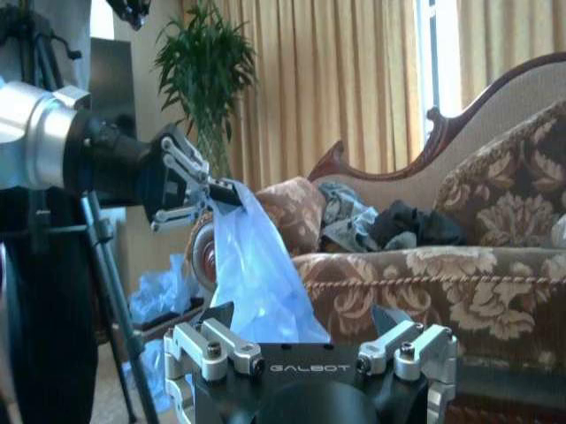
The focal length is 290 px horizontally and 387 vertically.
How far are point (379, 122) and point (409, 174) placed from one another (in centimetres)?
75.8

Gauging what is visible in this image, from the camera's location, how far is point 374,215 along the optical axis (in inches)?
58.54

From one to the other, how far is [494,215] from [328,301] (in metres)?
0.870

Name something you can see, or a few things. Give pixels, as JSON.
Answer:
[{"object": "garbage bag", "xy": [256, 278]}]

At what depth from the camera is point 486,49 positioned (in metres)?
2.045

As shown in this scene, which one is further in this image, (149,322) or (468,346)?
(149,322)

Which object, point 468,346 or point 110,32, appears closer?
point 468,346

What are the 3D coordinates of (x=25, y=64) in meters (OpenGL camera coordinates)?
(-0.622, 0.276, -0.685)

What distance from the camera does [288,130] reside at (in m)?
2.763

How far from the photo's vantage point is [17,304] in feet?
2.522

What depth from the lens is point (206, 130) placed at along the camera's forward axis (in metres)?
2.122

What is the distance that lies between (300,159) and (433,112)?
1258 millimetres

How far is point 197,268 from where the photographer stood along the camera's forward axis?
1198 millimetres

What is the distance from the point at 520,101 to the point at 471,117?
221 mm

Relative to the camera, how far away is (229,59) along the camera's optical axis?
2.156 meters

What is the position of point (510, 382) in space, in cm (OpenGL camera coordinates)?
(60.8, -33.3, -77.5)

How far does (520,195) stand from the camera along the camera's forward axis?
1243 millimetres

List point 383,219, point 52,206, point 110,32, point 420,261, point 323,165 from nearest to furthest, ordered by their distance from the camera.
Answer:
point 52,206 → point 420,261 → point 383,219 → point 323,165 → point 110,32
